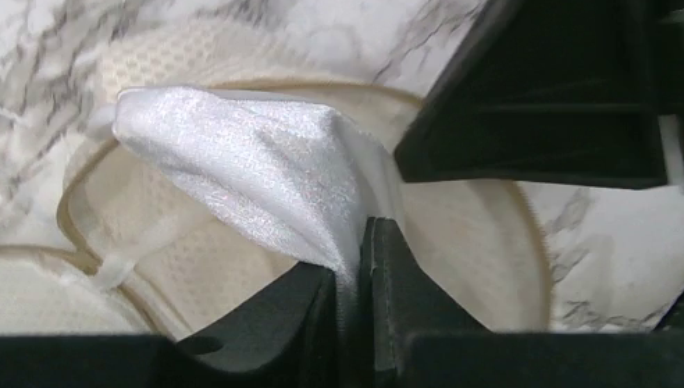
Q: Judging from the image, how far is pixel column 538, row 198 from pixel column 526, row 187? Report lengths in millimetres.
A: The straight-line distance between pixel column 538, row 198 and pixel column 526, row 187 is 9 millimetres.
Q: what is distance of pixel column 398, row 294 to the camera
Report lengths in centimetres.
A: Pixel column 398, row 294 is at a depth of 9.4 centimetres.
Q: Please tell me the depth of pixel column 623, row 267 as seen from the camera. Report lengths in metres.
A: From where the picture was taken, pixel column 623, row 267 is about 0.315 metres away.
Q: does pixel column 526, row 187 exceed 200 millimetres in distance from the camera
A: yep
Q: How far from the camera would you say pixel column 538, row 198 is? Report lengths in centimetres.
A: The estimated depth of pixel column 538, row 198 from the camera is 31.4 centimetres.
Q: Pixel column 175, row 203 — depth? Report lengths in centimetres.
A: Pixel column 175, row 203 is at a depth of 27.3 centimetres.
